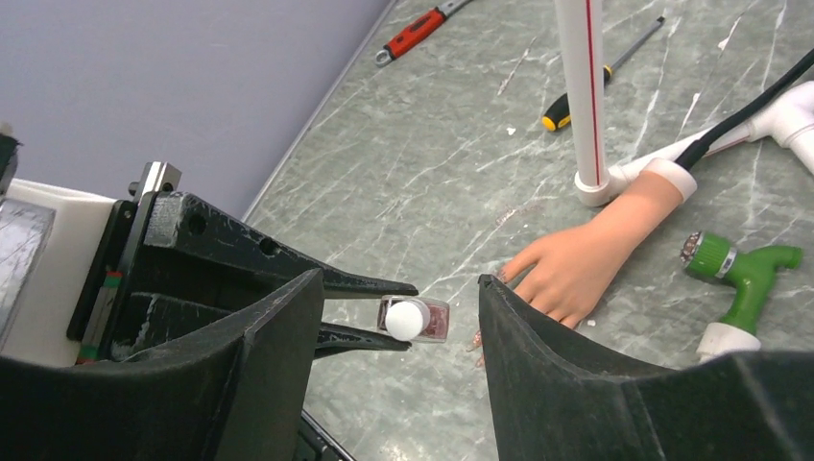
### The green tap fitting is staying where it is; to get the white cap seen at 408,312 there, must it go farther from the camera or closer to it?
Farther

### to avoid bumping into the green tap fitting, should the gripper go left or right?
Left

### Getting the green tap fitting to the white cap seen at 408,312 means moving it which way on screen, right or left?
Left

